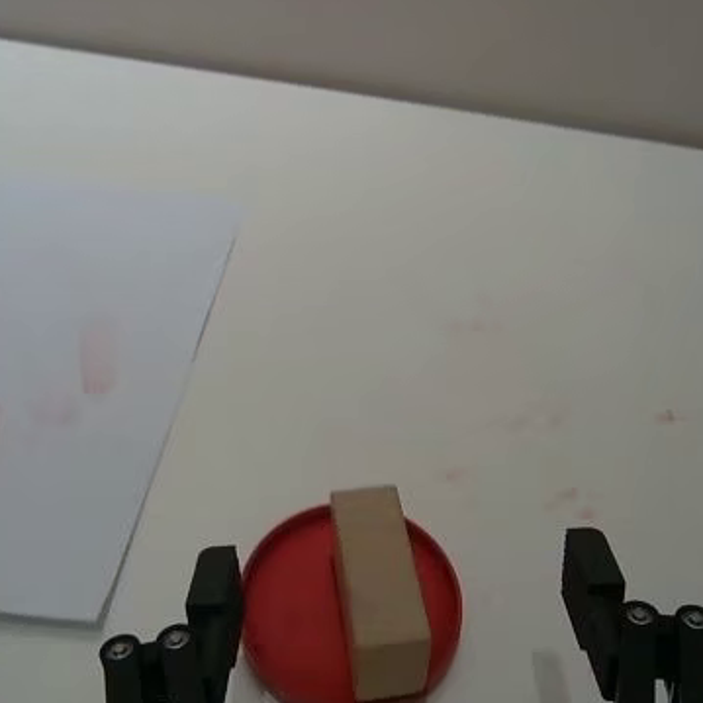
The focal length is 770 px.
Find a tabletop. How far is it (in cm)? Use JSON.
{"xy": [504, 363], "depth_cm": 31.5}
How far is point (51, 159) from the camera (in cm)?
36.7
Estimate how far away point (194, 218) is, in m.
0.35
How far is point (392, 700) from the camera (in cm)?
22.4
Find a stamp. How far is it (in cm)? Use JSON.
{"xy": [378, 590], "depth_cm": 20.5}
